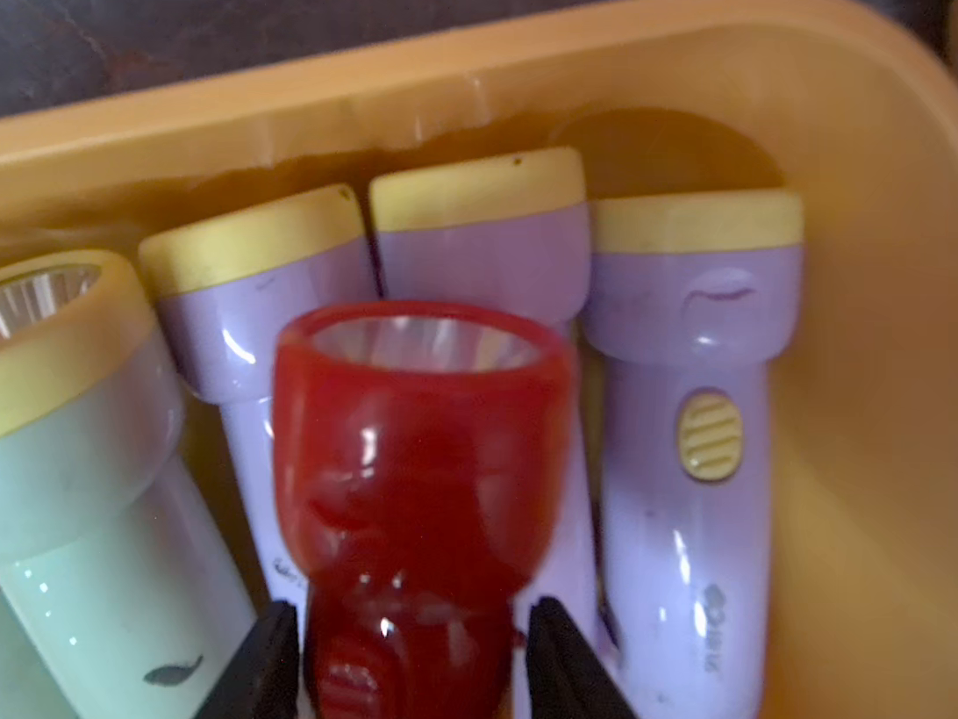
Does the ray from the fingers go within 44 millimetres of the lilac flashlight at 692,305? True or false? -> false
